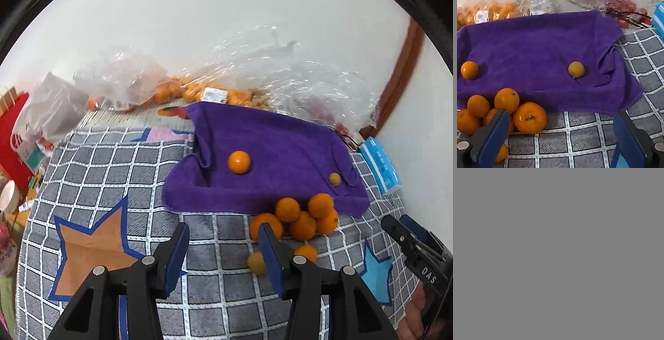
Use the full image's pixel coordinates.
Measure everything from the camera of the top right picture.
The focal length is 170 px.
The purple towel-lined tray at column 529, row 42: less than 80cm from camera? (yes/no)
Yes

checking depth order, the spot at column 489, row 7 or the spot at column 511, row 58 nearer the camera?
spot at column 511, row 58

Check which of the spot at column 535, row 148 and the spot at column 629, row 68 is farther from the camera.
spot at column 629, row 68

Say how far the purple towel-lined tray at column 529, row 42 is from the spot at column 489, row 7. Give it in centimetres. Digits only.
18.0

Report the point-to-point distance between the spot at column 465, row 31 and the spot at column 629, row 68. Give it in centimetres. Digits only.
37.0

What's the camera depth reading for the spot at column 497, row 73? Give it in centimetres. Digits only.
29.7

Does the spot at column 461, row 50 sit beyond the 10cm mark from the camera? (yes/no)
Yes

